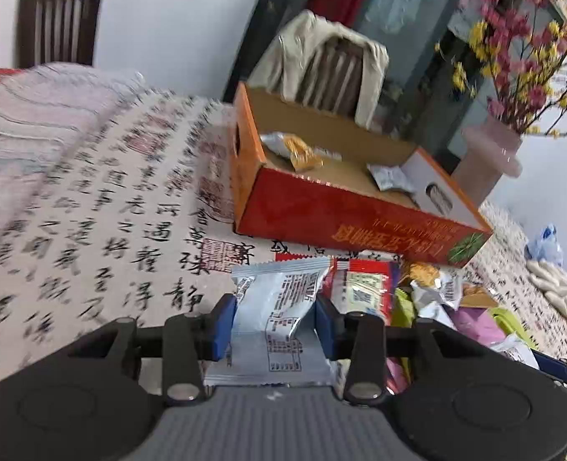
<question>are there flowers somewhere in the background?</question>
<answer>Yes, at the upper right.</answer>
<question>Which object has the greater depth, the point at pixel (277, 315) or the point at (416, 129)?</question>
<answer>The point at (416, 129), by depth.</answer>
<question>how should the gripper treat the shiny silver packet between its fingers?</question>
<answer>Pinch it gently and keep the force low so the thin wrapper doesn't crush or tear.</answer>
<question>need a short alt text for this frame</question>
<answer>A black gripper at a silver packet, with more colorful packets and an open box on a patterned tablecloth.</answer>
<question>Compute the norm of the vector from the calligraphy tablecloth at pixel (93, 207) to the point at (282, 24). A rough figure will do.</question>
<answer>Somewhere around 1677 mm.</answer>
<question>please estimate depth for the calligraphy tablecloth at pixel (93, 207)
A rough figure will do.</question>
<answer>Estimated at 216 mm.</answer>
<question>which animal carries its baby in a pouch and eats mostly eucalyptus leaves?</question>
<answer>The koala does.</answer>
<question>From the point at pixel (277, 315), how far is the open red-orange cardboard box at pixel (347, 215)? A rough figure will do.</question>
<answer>I'd say 152 mm.</answer>
